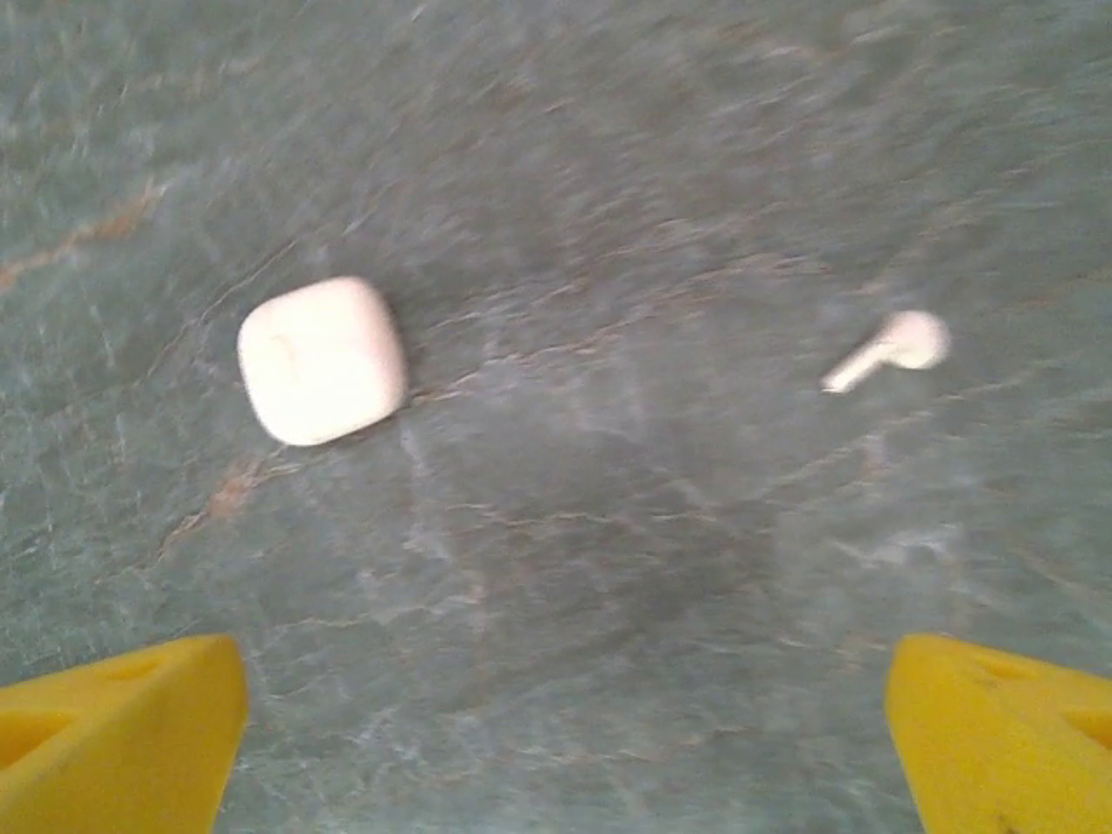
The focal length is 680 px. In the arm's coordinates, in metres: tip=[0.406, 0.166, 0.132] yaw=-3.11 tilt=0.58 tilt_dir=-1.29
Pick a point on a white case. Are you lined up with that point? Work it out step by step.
White case: at (324, 360)
Where the gripper would land: (623, 569)
Error right in the picture ≈ -0.083 m
Error up in the picture ≈ 0.060 m
Picture right, in the arm's axes = (cos(yaw), sin(yaw)) = (cos(-3.11), sin(-3.11)) = (-1.000, -0.032)
Picture up, in the arm's axes = (-sin(yaw), cos(yaw)) = (0.032, -1.000)
Move = error right · picture right + error up · picture up = -0.083 · (-1.000, -0.032) + 0.060 · (0.032, -1.000) = (0.085, -0.057) m
New position = tip + move = (0.406, 0.166) + (0.085, -0.057) = (0.491, 0.109) m
Distance to move = √(0.085² + (-0.057)²) = 0.102 m
Lined up (within 0.02 m)? 0.102 ≥ 0.02, so no
